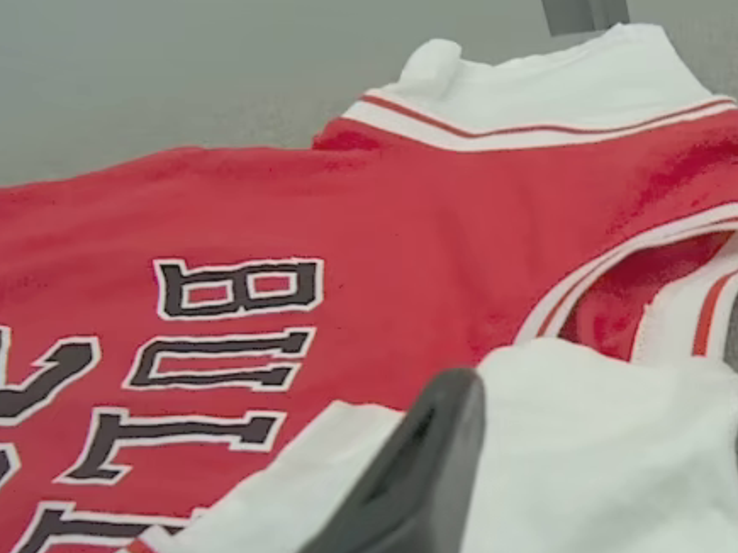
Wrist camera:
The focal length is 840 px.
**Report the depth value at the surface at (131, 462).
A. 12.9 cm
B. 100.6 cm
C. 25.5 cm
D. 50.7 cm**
C.

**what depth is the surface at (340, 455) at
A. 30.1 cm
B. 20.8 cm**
B.

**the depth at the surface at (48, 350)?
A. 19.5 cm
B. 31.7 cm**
B.

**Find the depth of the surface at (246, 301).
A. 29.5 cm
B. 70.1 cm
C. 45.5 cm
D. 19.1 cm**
A.

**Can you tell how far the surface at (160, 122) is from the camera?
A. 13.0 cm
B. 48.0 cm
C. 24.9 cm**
B.

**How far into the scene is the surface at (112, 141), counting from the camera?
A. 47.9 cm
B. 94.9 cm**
A.

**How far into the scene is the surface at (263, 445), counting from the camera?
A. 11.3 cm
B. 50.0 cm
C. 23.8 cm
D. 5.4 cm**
C.

